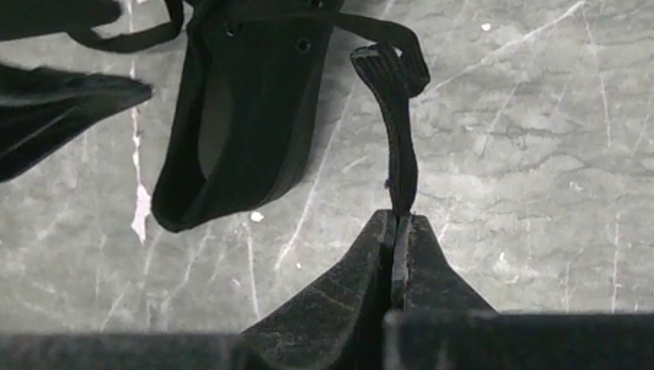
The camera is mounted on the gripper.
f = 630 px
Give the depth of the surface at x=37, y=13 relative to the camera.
The depth is 0.304 metres.
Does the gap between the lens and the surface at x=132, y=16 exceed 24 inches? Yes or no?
no
